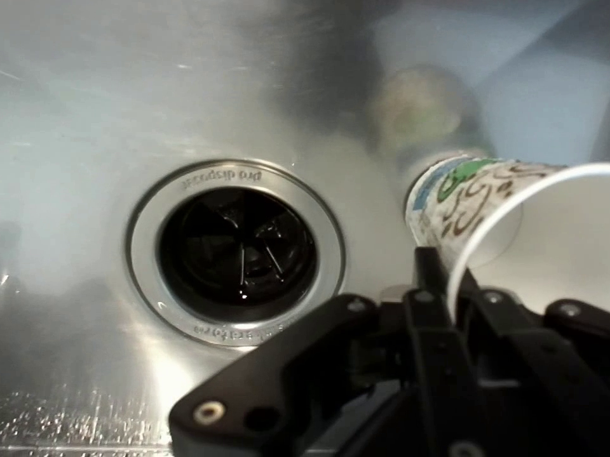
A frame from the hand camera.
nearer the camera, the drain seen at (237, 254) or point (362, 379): Point (362, 379)
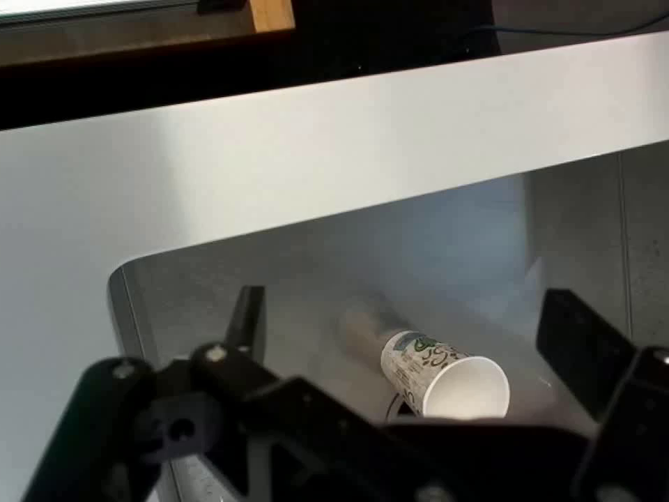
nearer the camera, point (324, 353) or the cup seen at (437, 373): The cup seen at (437, 373)
